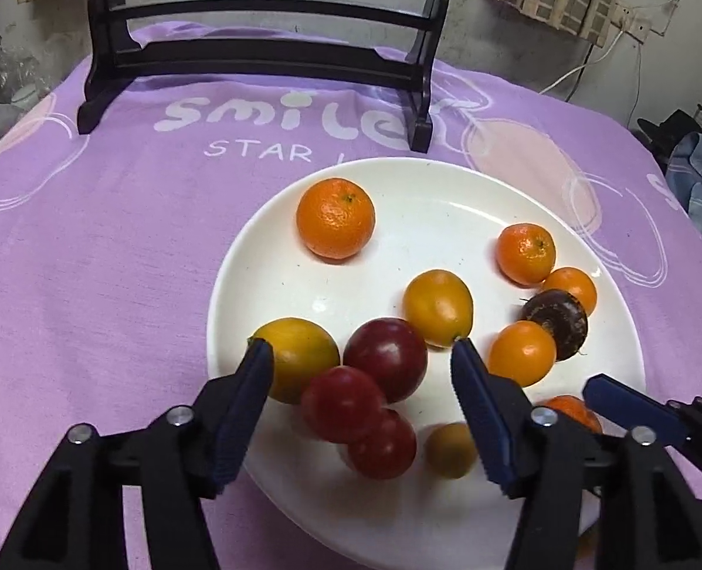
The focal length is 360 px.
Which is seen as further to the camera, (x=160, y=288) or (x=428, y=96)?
(x=428, y=96)

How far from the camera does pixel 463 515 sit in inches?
5.53

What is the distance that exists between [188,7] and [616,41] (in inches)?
45.88

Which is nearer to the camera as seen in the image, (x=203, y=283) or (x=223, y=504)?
(x=223, y=504)

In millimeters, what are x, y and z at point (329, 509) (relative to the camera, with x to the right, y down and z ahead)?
(-9, 92, 126)

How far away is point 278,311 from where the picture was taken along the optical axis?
0.189 metres

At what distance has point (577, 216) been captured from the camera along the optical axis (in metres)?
0.286

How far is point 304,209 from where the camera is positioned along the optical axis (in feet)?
0.638

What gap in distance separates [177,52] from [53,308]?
0.922ft

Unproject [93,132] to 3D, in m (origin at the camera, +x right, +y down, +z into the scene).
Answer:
(-0.256, -0.143, 0.265)

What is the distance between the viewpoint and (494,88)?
1.306 ft

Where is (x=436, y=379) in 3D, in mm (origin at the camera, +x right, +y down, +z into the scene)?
(45, 51, 183)

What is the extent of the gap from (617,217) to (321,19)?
0.852m

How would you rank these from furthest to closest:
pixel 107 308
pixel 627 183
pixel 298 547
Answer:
1. pixel 627 183
2. pixel 107 308
3. pixel 298 547

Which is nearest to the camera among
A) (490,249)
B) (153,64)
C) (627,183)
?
(490,249)

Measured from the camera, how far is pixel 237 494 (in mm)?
140

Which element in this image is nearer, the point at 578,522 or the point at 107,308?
the point at 578,522

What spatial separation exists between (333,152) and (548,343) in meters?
0.211

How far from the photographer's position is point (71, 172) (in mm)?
226

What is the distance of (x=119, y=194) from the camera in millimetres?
221

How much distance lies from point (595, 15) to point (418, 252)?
2.893 feet

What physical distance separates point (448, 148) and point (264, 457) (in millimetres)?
303

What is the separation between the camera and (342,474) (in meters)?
0.147
